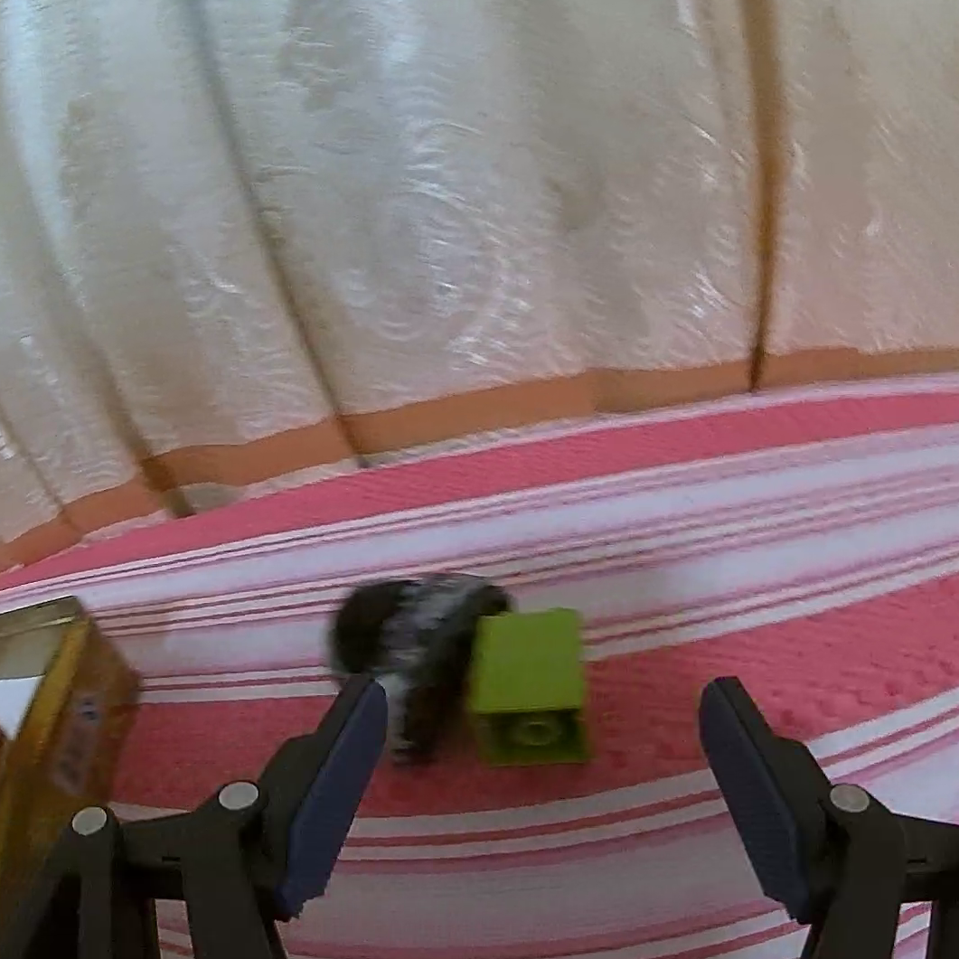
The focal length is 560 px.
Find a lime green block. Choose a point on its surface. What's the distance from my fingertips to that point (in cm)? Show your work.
Where the fingertips would meet: at (544, 692), depth ~ 12.9 cm
Lime green block: at (531, 685), depth ~ 15.2 cm
Forward = object depth - fingertip depth = 15.2 - 12.9 = 2.3 cm
Right of the fingertips ~ -0.4 cm
Down from the fingertips ~ 0.5 cm
Distance = sqrt(forward**2 + right**2 + down**2) = sqrt(2.3**2 + (-0.4)**2 + 0.5**2) = 2.4 cm
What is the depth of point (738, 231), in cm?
27.7
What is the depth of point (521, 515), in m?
0.27
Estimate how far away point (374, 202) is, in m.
0.24
